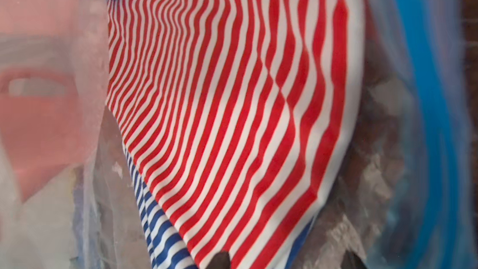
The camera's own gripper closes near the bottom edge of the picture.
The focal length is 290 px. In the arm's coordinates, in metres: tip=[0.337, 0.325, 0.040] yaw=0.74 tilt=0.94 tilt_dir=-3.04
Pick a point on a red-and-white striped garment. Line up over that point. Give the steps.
Red-and-white striped garment: pixel (235, 83)
Going straight down, the gripper lands at: (338, 240)
Gap right in the picture ≈ -0.054 m
Gap up in the picture ≈ 0.058 m
Picture right, in the arm's axes = (cos(yaw), sin(yaw)) = (cos(0.74), sin(0.74)) = (0.738, 0.674)
Picture up, in the arm's axes = (-sin(yaw), cos(yaw)) = (-0.674, 0.738)
Move = gap right * picture right + gap up * picture up = -0.054 * (0.738, 0.674) + 0.058 * (-0.674, 0.738) = (-0.079, 0.006) m
New position = tip + move = (0.337, 0.325) + (-0.079, 0.006) = (0.258, 0.331) m
Distance to move = sqrt((-0.079)^2 + 0.006^2) = 0.079 m
Already lined up (within 0.02 m)? 0.079 >= 0.02, so no
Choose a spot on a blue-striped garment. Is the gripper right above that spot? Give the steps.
Blue-striped garment: pixel (167, 251)
Going straight down, the gripper lands at: (338, 240)
Gap right in the picture ≈ -0.105 m
Gap up in the picture ≈ -0.032 m
Picture right, in the arm's axes = (cos(yaw), sin(yaw)) = (cos(0.74), sin(0.74)) = (0.738, 0.674)
Picture up, in the arm's axes = (-sin(yaw), cos(yaw)) = (-0.674, 0.738)
Move = gap right * picture right + gap up * picture up = -0.105 * (0.738, 0.674) + (-0.032) * (-0.674, 0.738) = (-0.056, -0.094) m
New position = tip + move = (0.337, 0.325) + (-0.056, -0.094) = (0.281, 0.231) m
Distance to move = sqrt((-0.056)^2 + (-0.094)^2) = 0.109 m
Lined up (within 0.02 m)? 0.109 >= 0.02, so no
